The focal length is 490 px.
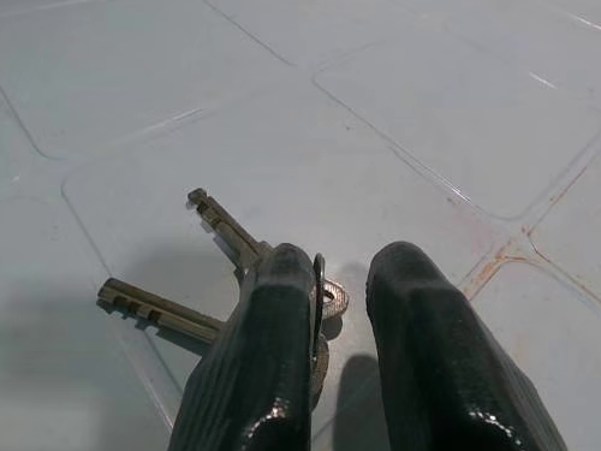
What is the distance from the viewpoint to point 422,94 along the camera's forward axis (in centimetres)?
21.7

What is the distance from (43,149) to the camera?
15.8 centimetres

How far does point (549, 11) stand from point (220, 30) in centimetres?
22.8

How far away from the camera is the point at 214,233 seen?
0.455 feet

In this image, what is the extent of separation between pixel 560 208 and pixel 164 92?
0.500 feet

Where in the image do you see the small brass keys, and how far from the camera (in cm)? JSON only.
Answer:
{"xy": [228, 232], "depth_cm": 13.6}

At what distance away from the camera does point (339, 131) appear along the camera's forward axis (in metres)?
0.187

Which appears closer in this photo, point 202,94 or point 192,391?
point 192,391

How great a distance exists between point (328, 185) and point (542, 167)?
88mm

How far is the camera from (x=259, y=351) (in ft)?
0.212

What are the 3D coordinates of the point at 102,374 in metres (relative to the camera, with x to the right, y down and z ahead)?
(-0.043, 0.032, 0.105)

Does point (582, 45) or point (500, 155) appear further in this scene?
point (582, 45)

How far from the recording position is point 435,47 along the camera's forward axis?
25.8cm

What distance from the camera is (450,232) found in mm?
154

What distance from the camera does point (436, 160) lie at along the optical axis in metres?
0.181

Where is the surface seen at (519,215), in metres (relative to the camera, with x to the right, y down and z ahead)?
(0.073, -0.003, 0.164)

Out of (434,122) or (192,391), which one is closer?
(192,391)

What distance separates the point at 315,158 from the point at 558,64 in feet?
0.565
